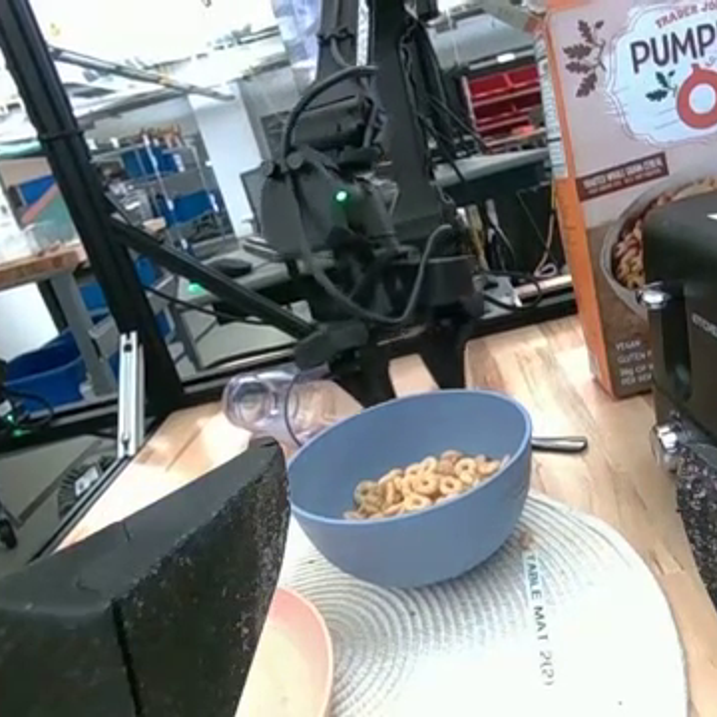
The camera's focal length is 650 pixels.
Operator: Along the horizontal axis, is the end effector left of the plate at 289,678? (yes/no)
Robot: no
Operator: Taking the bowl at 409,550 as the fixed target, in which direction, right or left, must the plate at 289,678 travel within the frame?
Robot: right
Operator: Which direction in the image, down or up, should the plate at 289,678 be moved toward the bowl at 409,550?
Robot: up
